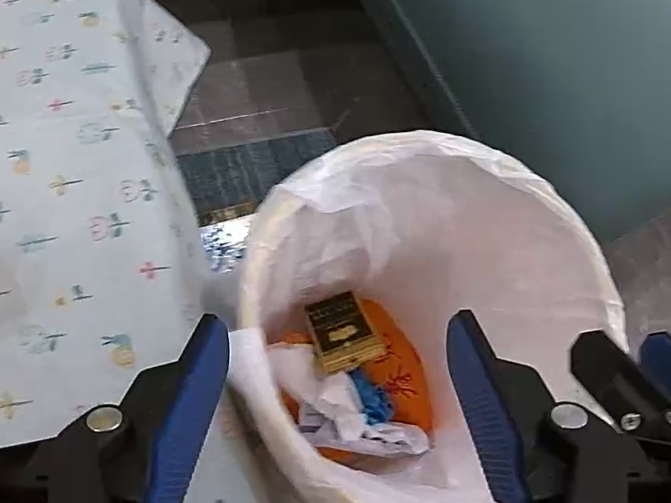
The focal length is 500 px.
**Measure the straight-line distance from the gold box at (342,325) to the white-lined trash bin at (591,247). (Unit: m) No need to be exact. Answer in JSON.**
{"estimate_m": 0.23}

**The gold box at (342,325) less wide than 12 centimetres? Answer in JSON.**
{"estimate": true}

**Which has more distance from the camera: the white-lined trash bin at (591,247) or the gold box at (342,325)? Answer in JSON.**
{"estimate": "gold box"}

